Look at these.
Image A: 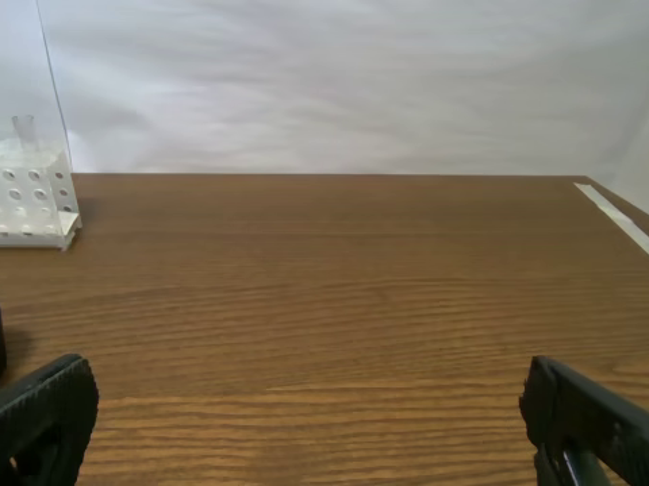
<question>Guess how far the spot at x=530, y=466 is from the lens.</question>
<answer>11in</answer>
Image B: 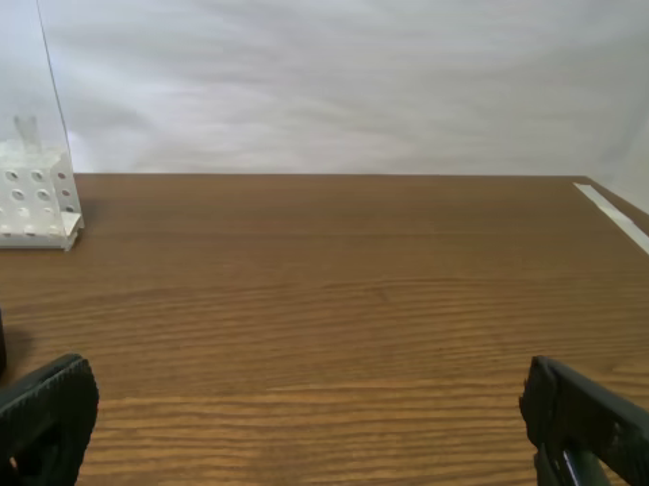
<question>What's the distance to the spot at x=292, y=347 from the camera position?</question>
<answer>14in</answer>
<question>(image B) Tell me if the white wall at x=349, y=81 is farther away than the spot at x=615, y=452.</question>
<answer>Yes</answer>
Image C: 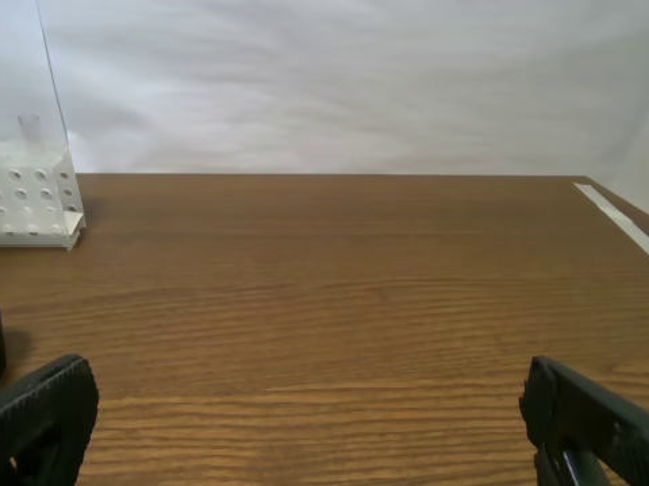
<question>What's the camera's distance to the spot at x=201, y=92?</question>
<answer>22in</answer>
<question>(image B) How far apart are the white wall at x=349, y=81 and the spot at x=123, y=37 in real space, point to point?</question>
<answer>11in</answer>
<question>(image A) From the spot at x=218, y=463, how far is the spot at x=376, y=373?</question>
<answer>5in</answer>
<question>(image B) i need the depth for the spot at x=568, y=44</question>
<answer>24in</answer>
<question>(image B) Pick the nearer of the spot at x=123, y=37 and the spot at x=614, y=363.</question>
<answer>The spot at x=614, y=363</answer>
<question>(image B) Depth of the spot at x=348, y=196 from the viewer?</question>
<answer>23in</answer>
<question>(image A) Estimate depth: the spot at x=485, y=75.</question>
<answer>24in</answer>
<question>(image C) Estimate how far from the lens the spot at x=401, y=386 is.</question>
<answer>13in</answer>
